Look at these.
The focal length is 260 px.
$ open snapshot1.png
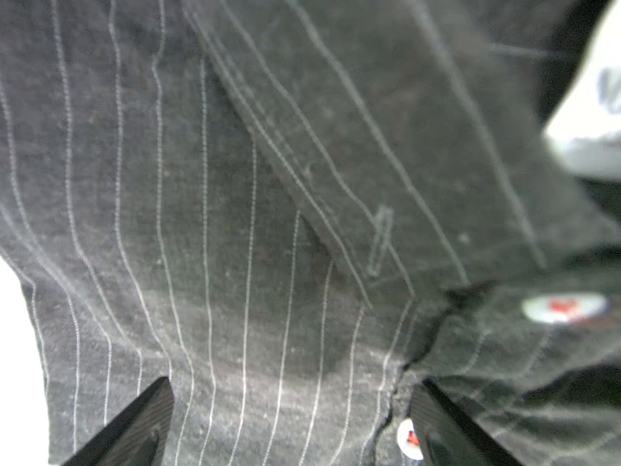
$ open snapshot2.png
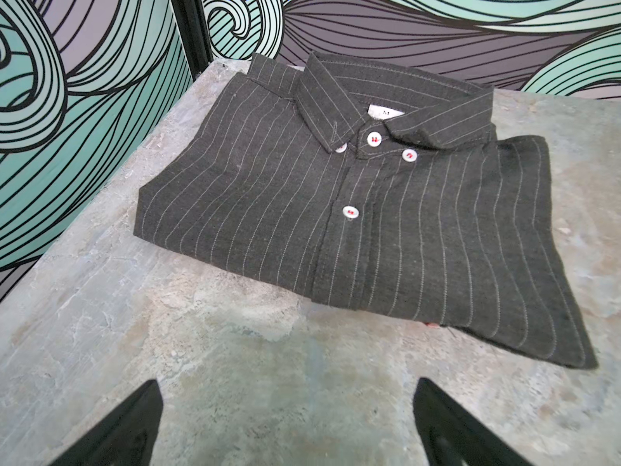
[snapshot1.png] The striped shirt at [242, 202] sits 9.1cm from the camera.
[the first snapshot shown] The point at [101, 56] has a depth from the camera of 7.8cm.
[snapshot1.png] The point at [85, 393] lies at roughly 13.9cm from the camera.
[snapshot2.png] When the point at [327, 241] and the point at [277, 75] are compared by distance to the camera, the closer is the point at [327, 241].
